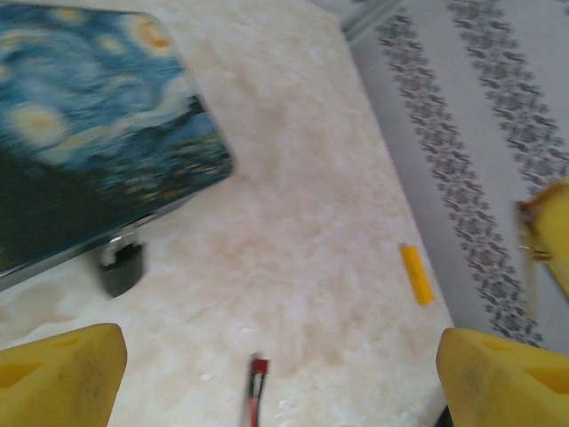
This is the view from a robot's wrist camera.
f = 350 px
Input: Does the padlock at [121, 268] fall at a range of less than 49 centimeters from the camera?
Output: Yes.
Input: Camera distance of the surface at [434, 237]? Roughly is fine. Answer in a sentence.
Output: I'd say 69 centimeters.
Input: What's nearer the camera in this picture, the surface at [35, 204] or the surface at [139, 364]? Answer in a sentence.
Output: It's the surface at [35, 204].
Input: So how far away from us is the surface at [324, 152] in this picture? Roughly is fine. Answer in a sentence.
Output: I'd estimate 50 centimeters.
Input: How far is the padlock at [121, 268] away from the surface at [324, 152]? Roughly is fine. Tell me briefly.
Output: Around 34 centimeters, point to point.
